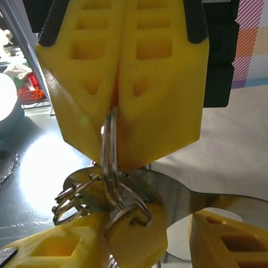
the key @ [135, 238] from gripper fingertips = 0.011 meters
